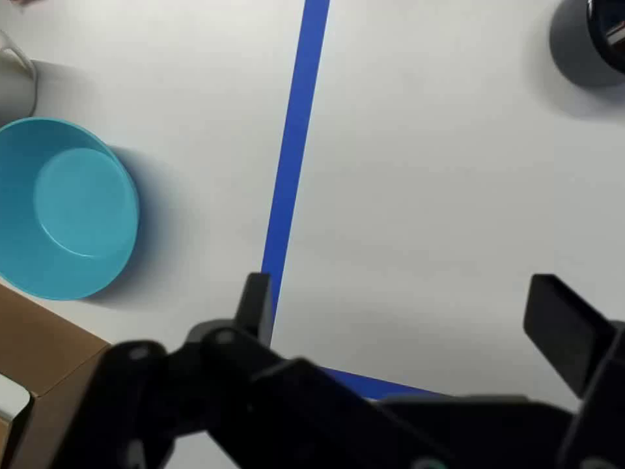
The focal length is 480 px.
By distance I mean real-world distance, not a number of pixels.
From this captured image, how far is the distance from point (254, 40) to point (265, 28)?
1.5 cm

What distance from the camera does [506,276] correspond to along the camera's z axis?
469mm

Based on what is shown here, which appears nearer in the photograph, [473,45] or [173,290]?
[473,45]

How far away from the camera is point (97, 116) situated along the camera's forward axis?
495 millimetres

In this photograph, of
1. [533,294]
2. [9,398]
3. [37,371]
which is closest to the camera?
[533,294]

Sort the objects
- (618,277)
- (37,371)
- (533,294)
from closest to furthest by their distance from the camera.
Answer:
1. (533,294)
2. (37,371)
3. (618,277)

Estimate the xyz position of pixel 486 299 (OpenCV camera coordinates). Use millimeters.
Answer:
(172, 65, 475)

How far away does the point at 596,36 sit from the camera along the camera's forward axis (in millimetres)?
348

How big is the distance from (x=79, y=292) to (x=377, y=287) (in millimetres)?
295

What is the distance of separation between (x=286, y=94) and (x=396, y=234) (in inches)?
6.92

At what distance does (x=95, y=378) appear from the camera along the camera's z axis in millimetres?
100

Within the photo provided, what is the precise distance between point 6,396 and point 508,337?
45.3 centimetres

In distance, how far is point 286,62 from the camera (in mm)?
462

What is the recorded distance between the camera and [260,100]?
0.471 metres

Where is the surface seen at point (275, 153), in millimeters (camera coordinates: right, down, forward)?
(-38, -81, 479)

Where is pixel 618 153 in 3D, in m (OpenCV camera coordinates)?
(0.280, -0.074, 0.440)

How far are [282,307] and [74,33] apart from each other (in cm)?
35.1

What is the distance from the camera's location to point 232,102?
475 mm

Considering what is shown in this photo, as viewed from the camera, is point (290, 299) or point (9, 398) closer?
point (9, 398)

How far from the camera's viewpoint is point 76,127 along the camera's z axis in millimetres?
445

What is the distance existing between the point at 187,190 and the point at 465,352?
1.080ft

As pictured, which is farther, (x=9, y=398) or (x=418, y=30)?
(x=418, y=30)

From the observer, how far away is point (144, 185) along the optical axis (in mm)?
501
